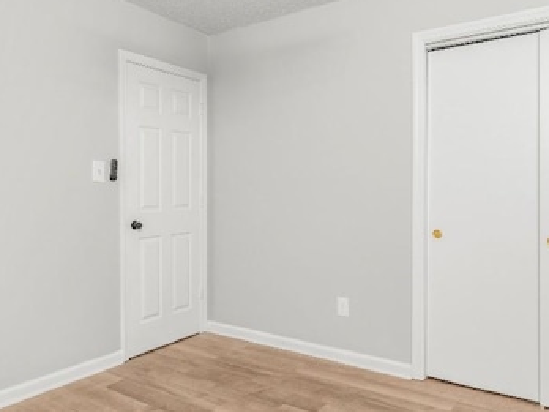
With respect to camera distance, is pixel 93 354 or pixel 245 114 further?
pixel 245 114

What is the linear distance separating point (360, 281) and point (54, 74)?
2.37m

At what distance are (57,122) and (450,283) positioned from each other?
2.59 metres

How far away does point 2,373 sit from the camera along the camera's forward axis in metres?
2.37

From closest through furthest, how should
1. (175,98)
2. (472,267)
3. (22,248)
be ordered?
(22,248) < (472,267) < (175,98)

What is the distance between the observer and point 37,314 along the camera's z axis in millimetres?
2543

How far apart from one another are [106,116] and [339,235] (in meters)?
1.79

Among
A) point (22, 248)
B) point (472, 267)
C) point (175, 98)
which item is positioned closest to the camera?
point (22, 248)

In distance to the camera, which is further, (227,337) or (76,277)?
(227,337)

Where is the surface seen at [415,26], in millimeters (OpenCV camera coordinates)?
(860, -1123, 2976)

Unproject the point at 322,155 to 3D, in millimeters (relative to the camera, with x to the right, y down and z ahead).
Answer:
(323, -361, 3321)

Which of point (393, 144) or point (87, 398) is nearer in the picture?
point (87, 398)

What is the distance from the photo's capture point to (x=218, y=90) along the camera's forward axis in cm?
378

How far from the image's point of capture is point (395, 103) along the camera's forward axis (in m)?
3.05

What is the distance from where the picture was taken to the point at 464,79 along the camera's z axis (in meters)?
2.93

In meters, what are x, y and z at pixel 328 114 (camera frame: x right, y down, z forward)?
(0.36, -0.64, 3.28)

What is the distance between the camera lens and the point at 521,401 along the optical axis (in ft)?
9.10

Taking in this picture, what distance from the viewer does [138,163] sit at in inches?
126

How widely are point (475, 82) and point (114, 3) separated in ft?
7.71

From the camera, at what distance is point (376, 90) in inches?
123

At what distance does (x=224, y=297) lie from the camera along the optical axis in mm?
3780

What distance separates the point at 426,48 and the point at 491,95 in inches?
19.2

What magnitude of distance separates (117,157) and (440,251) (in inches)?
85.9
